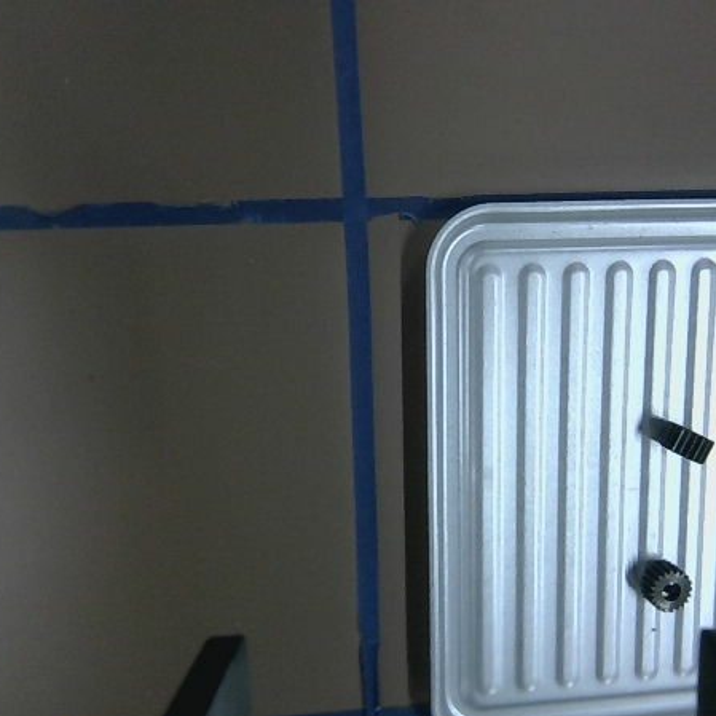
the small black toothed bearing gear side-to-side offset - right by 4 inches
